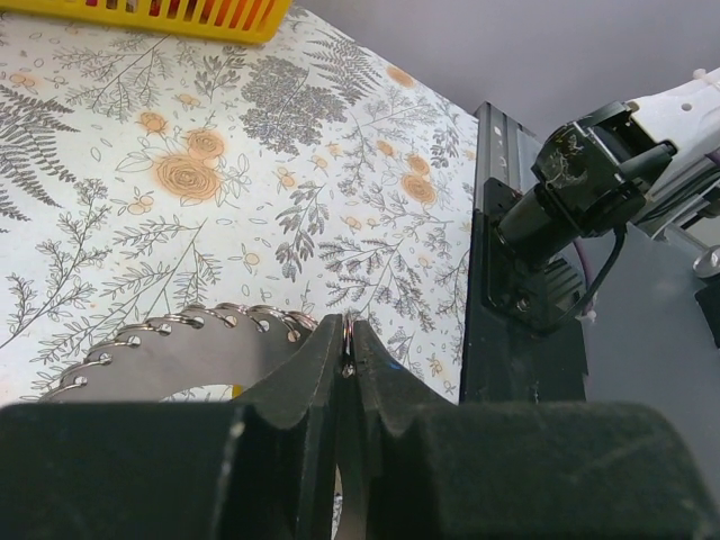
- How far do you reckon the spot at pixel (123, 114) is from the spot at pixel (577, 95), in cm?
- 57.6 cm
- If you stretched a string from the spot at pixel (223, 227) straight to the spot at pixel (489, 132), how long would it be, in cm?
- 43.7 cm
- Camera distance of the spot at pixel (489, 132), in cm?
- 59.5 cm
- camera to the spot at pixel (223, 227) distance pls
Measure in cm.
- 29.5 cm
